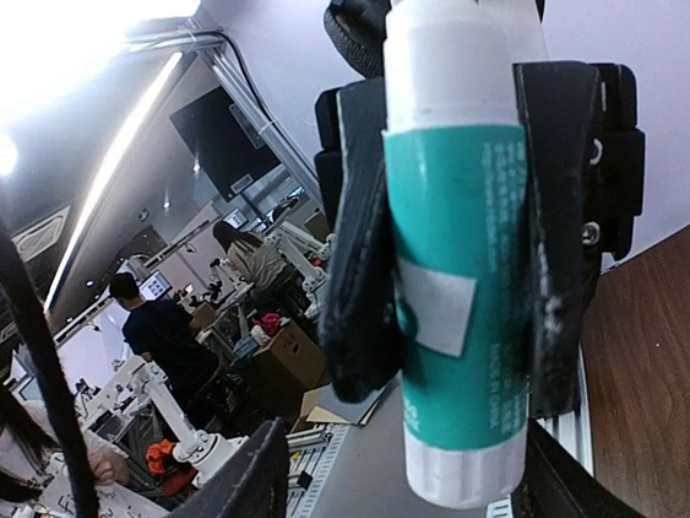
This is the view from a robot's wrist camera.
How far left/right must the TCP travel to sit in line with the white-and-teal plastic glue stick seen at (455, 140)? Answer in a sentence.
To line the gripper up with the white-and-teal plastic glue stick, it needs to move 0.7 cm to the right.
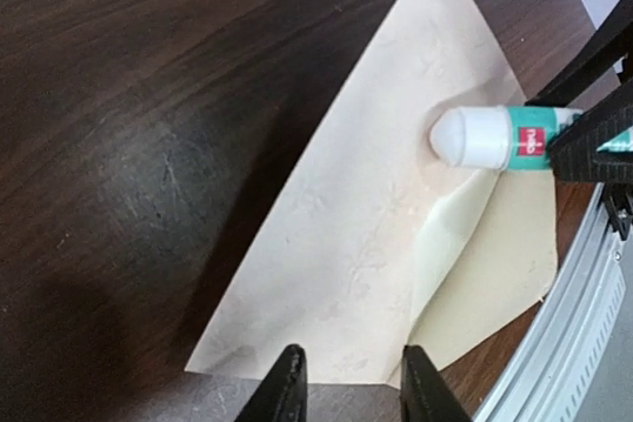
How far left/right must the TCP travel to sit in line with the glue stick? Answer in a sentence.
To line the gripper up with the glue stick, it needs to move 3.8 cm to the right.
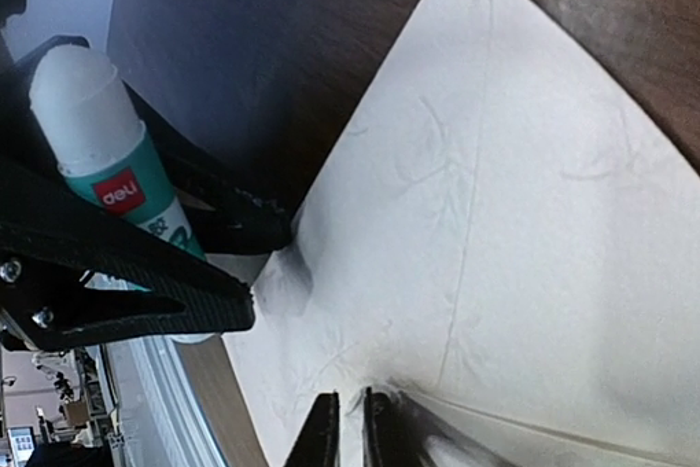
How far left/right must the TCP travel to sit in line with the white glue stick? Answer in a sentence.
To line the gripper up with the white glue stick, it needs to move 5.2 cm to the left.
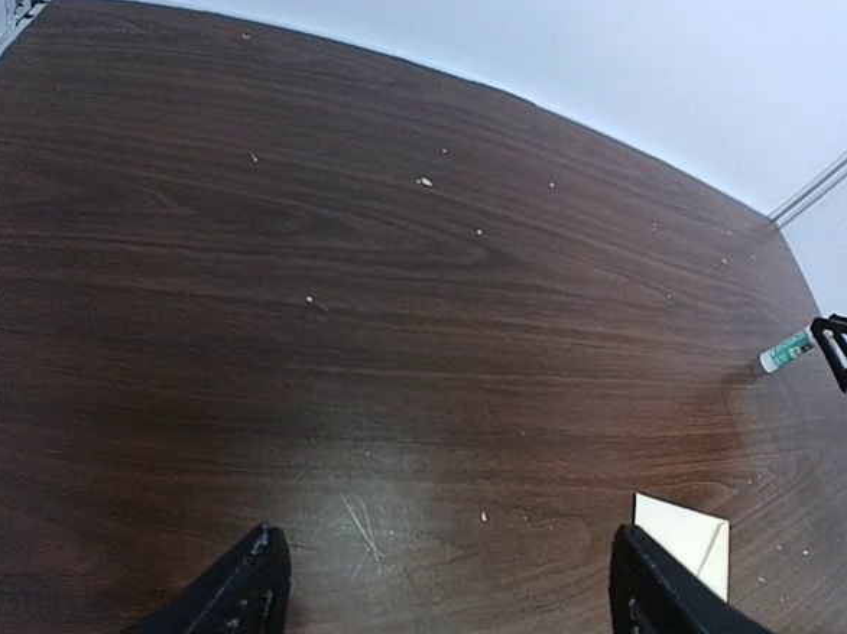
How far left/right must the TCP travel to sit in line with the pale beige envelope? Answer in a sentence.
To line the gripper up with the pale beige envelope, it needs to move 18.4 cm to the right.
